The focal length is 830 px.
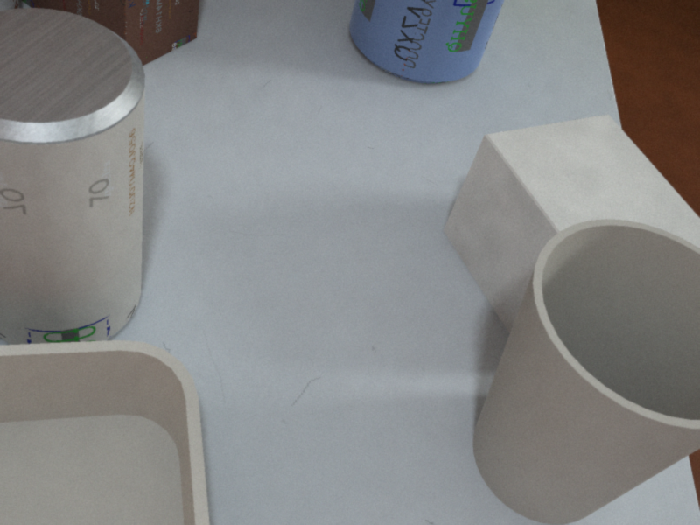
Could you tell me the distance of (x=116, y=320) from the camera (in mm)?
335

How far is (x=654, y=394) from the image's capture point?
0.33 metres

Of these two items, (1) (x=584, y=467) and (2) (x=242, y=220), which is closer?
(1) (x=584, y=467)

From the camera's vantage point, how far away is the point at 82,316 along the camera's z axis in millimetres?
317

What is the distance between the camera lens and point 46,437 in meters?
0.31

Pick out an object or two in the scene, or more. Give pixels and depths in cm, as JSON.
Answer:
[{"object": "cup", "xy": [622, 339], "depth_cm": 33.1}]

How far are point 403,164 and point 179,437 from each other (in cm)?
20.9

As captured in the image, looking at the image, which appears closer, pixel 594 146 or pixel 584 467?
pixel 584 467

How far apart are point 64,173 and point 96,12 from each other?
21.2 centimetres

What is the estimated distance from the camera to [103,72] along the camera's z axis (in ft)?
0.87

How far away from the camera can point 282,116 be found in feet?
1.50

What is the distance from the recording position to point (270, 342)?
14.15 inches

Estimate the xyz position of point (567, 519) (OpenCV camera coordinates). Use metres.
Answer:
(0.086, 0.101, 0.325)

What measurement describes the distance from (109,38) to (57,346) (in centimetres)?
10.6

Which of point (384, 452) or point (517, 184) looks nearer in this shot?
point (384, 452)

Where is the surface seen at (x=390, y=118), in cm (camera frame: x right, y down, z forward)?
(2.3, -8.3, 47.5)

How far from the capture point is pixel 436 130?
18.74 inches

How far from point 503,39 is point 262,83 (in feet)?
0.59
